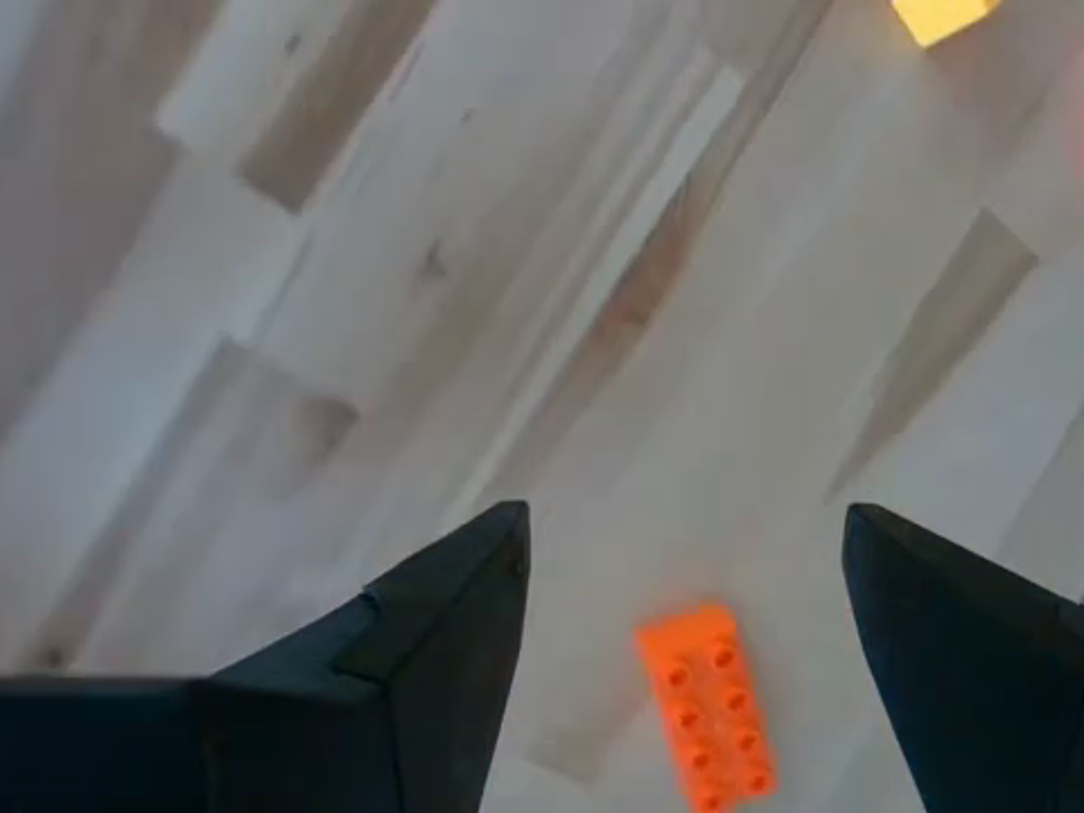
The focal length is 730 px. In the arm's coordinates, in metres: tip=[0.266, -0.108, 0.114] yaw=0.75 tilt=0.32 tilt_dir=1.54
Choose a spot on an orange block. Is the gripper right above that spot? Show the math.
Orange block: at (710, 710)
Spot straight below the gripper: (575, 423)
Gap right in the image ≈ 0.042 m
Gap up in the image ≈ -0.097 m
Image right, in the arm's axes = (cos(yaw), sin(yaw)) = (cos(0.75), sin(0.75)) = (0.732, 0.682)
Image up, in the arm's axes = (-sin(yaw), cos(yaw)) = (-0.682, 0.732)
Move = gap right × image right + gap up × image up = 0.042 × (0.732, 0.682) + (-0.097) × (-0.682, 0.732) = (0.097, -0.042) m
Goal = tip + move = (0.266, -0.108) + (0.097, -0.042) = (0.363, -0.150) m
Distance to move = √(0.097² + (-0.042)²) = 0.106 m
Lined up (within 0.02 m)? 0.106 ≥ 0.02, so no
